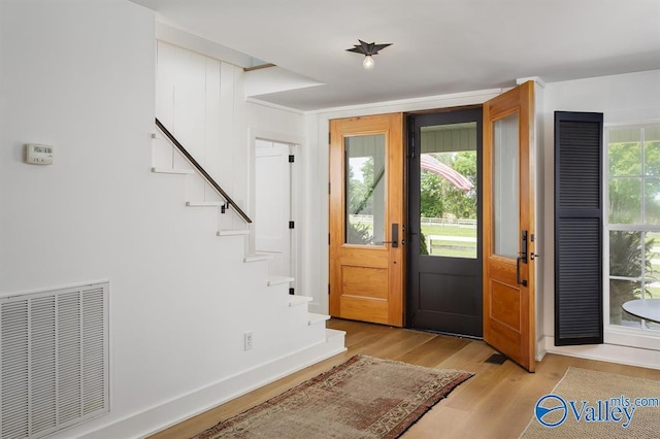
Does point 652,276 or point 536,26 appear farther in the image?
point 652,276

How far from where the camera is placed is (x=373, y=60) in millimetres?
3842

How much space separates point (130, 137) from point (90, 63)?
1.37 ft

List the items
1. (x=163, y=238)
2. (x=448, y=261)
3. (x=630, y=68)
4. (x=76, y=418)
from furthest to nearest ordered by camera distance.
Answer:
1. (x=448, y=261)
2. (x=630, y=68)
3. (x=163, y=238)
4. (x=76, y=418)

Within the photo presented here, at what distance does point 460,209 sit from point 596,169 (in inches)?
52.6

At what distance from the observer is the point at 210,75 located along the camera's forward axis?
15.0ft

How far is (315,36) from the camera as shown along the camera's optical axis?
331 centimetres

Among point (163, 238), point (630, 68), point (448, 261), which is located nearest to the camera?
point (163, 238)

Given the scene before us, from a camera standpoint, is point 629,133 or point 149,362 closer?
point 149,362

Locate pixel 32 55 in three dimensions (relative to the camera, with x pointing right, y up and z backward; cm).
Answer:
(-137, 76, -237)

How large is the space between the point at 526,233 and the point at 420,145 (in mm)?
1705

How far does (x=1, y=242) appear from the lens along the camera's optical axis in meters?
2.26

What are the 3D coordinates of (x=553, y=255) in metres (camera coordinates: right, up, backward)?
(1.91, -0.30, -4.41)

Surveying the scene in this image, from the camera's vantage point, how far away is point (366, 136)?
5.56m

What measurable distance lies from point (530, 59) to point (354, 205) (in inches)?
96.1

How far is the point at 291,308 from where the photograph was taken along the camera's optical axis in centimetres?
402

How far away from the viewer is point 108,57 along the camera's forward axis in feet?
8.87

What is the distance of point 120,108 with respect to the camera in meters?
2.76

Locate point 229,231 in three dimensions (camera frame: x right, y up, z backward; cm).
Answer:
(-68, -8, -347)

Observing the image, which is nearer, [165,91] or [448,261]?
[165,91]

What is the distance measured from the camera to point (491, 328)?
183 inches

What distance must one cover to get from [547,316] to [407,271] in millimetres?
1447

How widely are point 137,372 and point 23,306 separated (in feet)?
2.54
